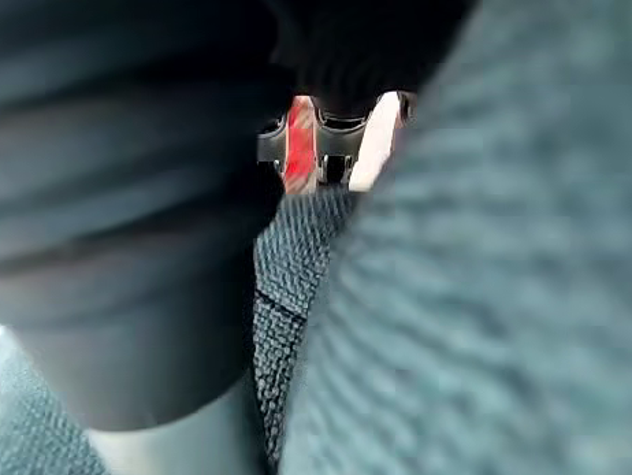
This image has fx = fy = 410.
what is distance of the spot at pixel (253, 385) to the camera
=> 6.7 centimetres
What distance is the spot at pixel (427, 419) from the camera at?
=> 4.0 centimetres
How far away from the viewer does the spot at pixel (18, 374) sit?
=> 10.1 centimetres
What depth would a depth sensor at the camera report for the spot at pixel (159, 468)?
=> 6.1 centimetres
